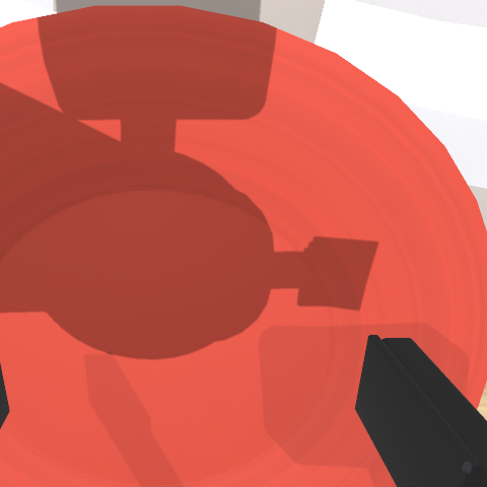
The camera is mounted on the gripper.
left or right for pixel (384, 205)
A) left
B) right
B
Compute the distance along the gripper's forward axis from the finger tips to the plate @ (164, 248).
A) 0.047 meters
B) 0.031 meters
A
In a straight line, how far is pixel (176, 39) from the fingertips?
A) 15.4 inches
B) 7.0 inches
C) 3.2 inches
C
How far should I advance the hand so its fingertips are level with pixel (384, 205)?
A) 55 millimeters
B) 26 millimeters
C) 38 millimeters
C
